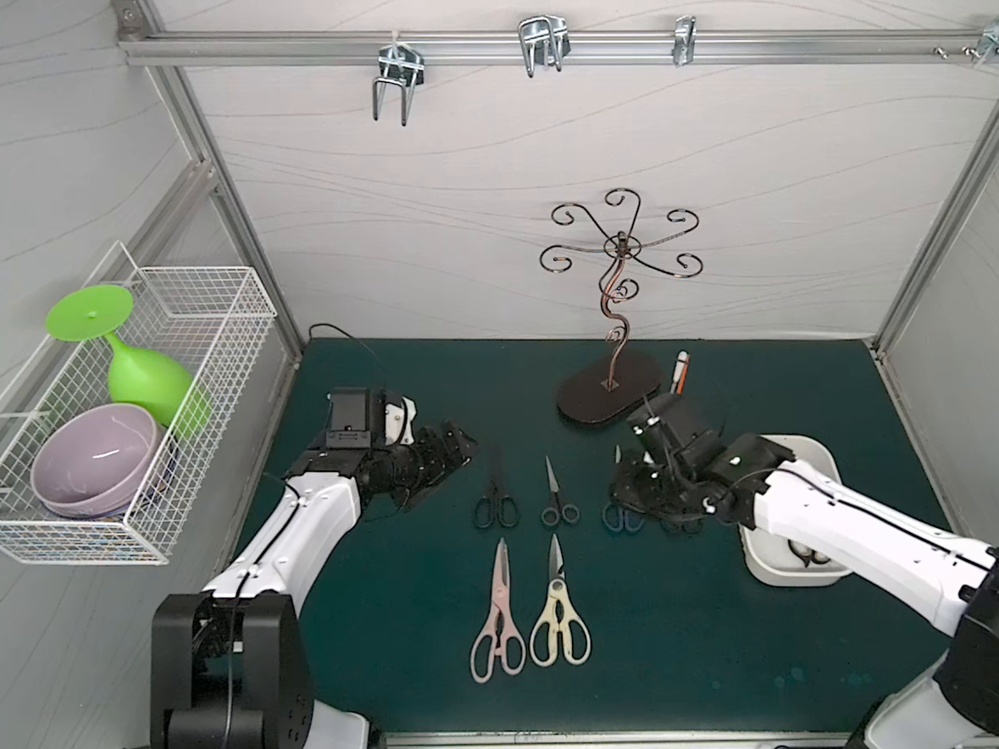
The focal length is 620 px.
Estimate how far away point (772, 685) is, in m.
0.832
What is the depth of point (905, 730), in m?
0.598
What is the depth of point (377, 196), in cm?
103.0
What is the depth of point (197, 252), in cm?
96.3
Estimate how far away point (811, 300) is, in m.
1.194
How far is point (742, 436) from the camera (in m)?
0.620
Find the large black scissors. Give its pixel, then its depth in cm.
(498, 507), 99.7 cm
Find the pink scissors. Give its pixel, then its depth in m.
(504, 640), 0.864 m
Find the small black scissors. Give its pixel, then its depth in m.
(571, 513), 0.994 m
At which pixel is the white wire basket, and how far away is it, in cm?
(115, 428), 62.2 cm
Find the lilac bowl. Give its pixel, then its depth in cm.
(107, 453), 64.6 cm
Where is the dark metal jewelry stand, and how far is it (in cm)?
(610, 389), 114.7 cm
